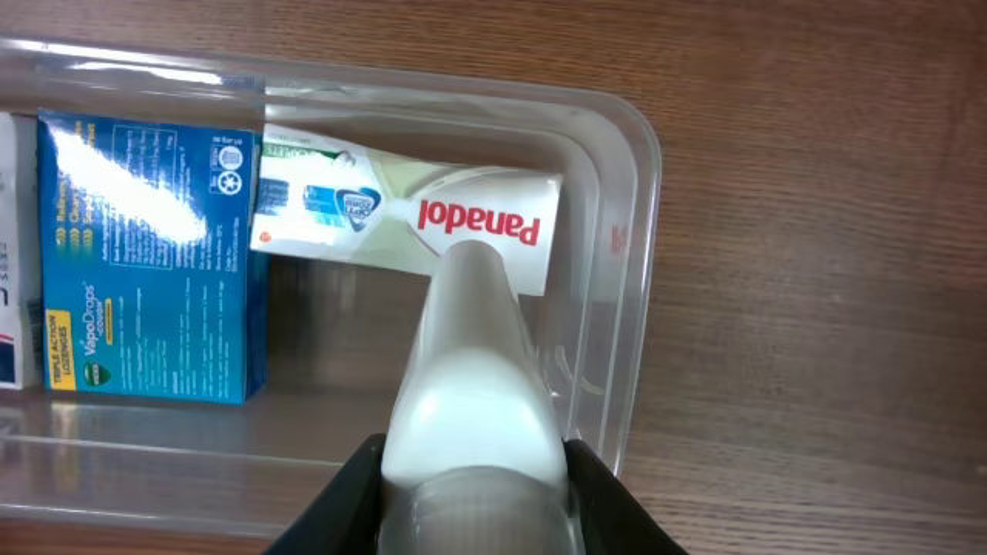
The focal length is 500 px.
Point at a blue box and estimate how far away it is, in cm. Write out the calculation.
Position in the image: (151, 270)
Edge pixels: (152, 124), (152, 395)
Apparent size = 395 - 124 = 271 px
Real size: about 10.7 cm
Depth = focal length * real size / apparent size = 500 * 10.7 / 271 = 19.7 cm
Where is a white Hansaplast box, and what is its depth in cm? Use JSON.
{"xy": [22, 208], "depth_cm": 18.6}
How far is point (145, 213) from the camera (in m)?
0.190
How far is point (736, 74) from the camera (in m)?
0.224
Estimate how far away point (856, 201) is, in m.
0.231
